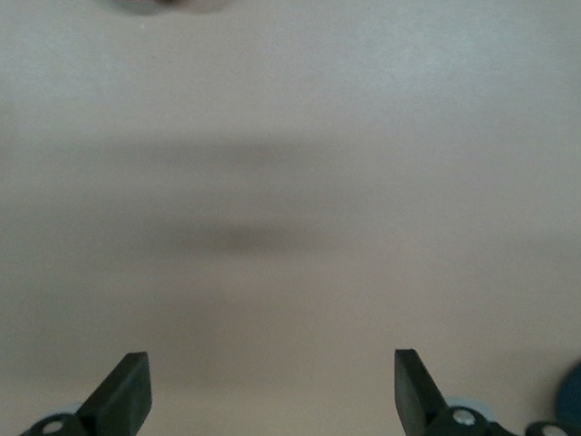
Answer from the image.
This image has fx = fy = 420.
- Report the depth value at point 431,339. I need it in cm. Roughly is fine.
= 47
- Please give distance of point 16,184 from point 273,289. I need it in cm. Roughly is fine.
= 32
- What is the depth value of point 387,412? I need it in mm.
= 509
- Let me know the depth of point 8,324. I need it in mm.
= 533
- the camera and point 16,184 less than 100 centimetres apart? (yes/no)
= yes
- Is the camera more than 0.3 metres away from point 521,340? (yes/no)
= yes
